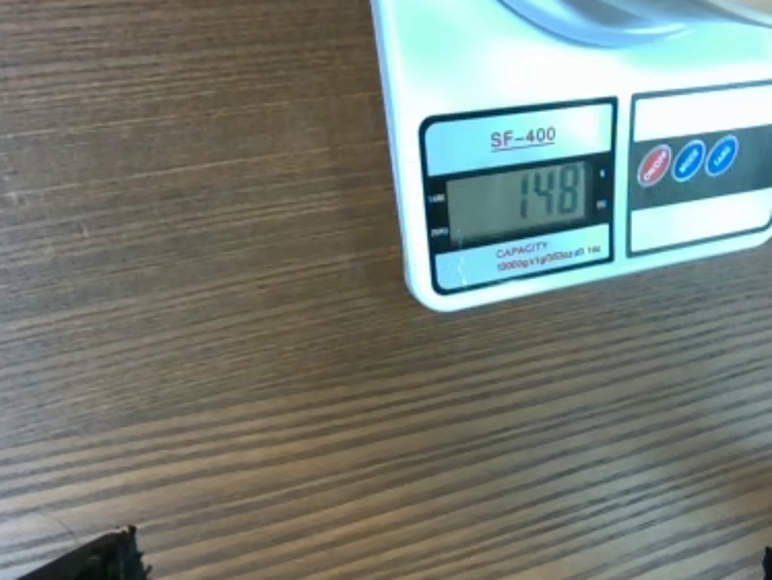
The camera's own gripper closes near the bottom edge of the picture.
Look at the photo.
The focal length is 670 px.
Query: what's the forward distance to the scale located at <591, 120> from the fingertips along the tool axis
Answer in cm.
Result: About 15.2 centimetres.
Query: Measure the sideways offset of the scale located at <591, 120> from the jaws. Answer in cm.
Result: Right by 3.8 centimetres.
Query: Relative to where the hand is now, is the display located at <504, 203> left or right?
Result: Right.
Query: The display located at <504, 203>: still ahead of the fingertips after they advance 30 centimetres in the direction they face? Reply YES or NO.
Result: NO.
